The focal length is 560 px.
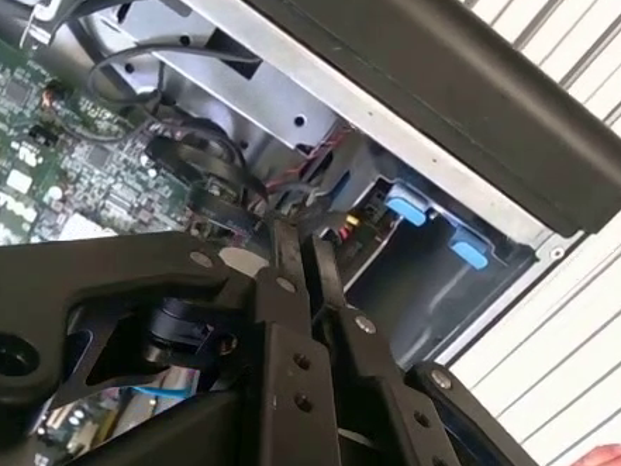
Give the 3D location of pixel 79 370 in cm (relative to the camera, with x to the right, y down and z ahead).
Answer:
(-3.9, 2.3, 9.1)

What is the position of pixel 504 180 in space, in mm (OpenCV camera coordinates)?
(67, -18, 200)

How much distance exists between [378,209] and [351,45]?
0.067 metres

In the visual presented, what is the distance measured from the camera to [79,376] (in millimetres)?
91

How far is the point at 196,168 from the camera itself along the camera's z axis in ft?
1.147

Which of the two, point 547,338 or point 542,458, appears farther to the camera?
point 542,458

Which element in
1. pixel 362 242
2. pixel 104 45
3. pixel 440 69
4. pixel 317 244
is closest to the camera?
pixel 317 244

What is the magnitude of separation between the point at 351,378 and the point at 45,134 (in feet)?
0.971

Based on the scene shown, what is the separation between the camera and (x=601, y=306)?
41.5 cm

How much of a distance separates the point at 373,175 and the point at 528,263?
0.069m

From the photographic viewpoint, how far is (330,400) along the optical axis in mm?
88

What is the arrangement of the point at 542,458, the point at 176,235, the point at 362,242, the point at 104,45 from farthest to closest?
the point at 542,458
the point at 104,45
the point at 362,242
the point at 176,235

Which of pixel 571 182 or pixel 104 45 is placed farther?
pixel 104 45

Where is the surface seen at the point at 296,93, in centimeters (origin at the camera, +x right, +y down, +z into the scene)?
(-0.7, -6.3, 25.7)

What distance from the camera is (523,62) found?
0.624 ft

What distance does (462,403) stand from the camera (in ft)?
0.371

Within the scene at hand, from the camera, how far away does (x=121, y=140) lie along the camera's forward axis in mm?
338

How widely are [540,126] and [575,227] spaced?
42 millimetres

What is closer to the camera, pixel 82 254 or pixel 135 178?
pixel 82 254

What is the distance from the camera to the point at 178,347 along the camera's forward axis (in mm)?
107

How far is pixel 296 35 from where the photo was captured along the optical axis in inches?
7.03

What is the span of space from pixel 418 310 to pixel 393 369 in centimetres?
16.5

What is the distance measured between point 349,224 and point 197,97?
169 mm
